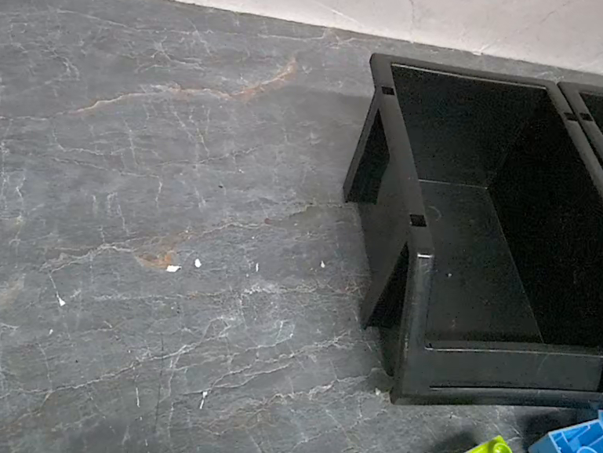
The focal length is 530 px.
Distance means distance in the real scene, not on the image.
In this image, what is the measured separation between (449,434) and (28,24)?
0.401 metres

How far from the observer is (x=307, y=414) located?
250mm

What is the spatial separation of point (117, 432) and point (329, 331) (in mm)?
118

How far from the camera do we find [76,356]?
0.813 ft

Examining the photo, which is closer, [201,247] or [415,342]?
[415,342]

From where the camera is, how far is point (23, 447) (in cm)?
21.6

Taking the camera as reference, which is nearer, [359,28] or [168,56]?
[168,56]

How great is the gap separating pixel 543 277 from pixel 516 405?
82 millimetres

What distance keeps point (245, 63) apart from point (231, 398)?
0.271 m

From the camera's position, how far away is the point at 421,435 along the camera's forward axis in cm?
25.5

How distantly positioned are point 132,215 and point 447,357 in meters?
0.192

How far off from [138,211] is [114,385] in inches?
4.21

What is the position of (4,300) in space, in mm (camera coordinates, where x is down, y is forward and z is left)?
(36, 261, 150)

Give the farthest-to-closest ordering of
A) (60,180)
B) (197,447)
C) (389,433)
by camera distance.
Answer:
1. (60,180)
2. (389,433)
3. (197,447)

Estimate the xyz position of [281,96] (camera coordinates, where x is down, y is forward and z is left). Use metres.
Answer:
(-0.090, 0.416, 0.017)

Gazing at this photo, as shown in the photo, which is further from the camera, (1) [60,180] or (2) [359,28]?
(2) [359,28]

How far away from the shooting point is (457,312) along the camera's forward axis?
0.306m

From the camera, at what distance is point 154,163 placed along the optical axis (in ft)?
1.127

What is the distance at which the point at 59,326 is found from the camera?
0.257m

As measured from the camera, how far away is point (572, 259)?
0.956ft

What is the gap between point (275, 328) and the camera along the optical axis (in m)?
0.279

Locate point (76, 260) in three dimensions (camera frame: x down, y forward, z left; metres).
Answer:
(0.018, 0.284, 0.123)

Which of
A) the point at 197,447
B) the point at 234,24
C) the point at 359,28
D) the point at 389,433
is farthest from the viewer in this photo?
the point at 359,28
